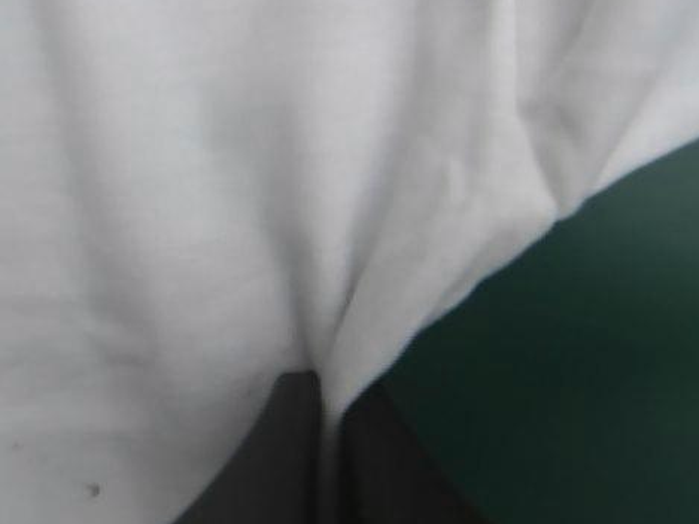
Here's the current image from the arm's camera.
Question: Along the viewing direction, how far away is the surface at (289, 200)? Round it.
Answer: About 11 centimeters.

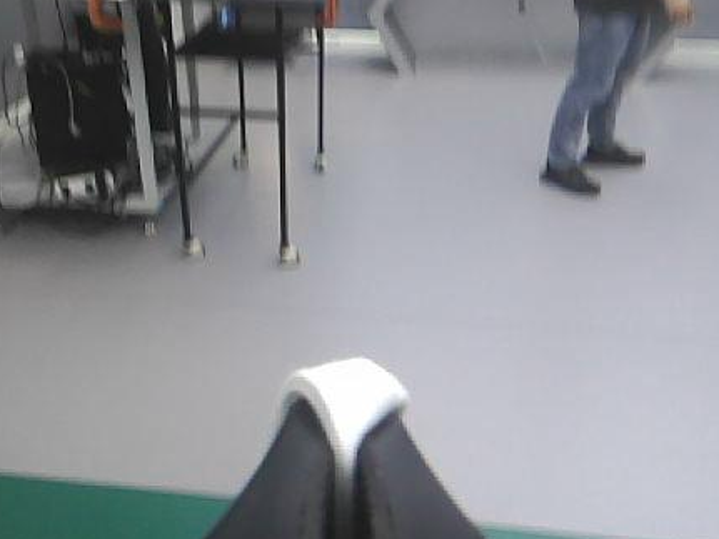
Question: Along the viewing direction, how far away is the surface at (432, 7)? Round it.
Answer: About 502 centimeters.

